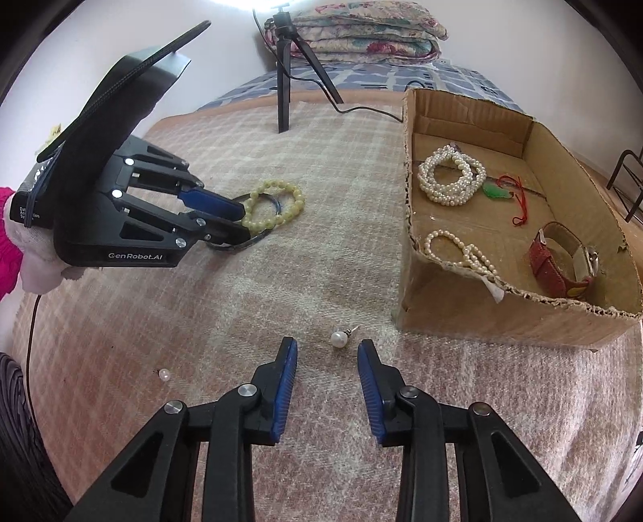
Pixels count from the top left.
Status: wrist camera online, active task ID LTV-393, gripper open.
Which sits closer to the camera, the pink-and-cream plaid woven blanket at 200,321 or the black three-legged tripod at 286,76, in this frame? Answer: the pink-and-cream plaid woven blanket
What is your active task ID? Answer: My active task ID is LTV-393.
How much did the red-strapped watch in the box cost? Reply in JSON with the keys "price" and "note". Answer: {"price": null, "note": "The photo doesn't show what the watch cost, so I can't tell."}
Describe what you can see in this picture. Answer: Your gripper's black and blue jaws are over a checked blanket with a pearl-topped piece of jewellery on it, near an open cardboard box of jewellery and another black gripper holding a pale yellow-green beaded bracelet.
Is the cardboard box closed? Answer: No, it's open.
